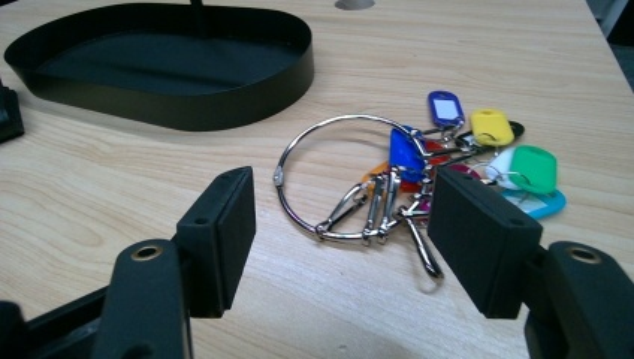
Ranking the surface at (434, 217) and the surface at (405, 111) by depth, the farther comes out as the surface at (405, 111).
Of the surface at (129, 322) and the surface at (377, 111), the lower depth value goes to the surface at (129, 322).
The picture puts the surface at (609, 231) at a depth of 153 millimeters.
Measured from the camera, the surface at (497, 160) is 175 millimeters away.
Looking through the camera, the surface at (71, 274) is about 157 millimeters away.
